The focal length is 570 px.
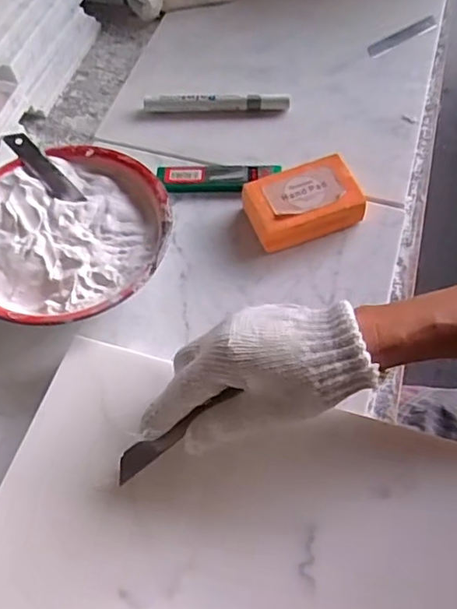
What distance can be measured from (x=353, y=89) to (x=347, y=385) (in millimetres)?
367

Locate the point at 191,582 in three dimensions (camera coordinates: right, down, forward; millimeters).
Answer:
(-21, 164, 333)

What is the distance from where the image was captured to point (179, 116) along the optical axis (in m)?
0.565

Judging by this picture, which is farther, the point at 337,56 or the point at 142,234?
the point at 337,56

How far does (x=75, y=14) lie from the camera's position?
2.001 feet

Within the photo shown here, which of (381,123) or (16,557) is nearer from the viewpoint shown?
(16,557)

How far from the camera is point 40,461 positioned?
1.222 ft

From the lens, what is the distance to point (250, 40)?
621 mm

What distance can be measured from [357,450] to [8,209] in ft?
1.071

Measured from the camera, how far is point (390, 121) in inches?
21.87

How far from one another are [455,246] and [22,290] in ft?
4.209

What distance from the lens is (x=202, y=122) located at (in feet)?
1.849

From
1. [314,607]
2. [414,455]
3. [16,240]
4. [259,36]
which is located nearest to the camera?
[314,607]

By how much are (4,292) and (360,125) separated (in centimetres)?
36.0

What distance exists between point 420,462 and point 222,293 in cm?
20.0

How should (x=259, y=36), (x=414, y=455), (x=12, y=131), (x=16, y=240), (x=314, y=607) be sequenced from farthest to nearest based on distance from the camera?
(x=259, y=36), (x=12, y=131), (x=16, y=240), (x=414, y=455), (x=314, y=607)

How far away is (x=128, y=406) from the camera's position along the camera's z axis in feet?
1.273

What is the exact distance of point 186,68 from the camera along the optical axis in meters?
0.595

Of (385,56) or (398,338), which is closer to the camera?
(398,338)

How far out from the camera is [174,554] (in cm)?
34.0

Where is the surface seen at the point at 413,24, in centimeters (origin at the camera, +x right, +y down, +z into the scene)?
(20.4, -30.7, 62.1)

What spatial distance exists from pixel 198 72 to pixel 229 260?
232mm

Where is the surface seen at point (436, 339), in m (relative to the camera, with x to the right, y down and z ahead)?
(0.124, 0.021, 0.335)
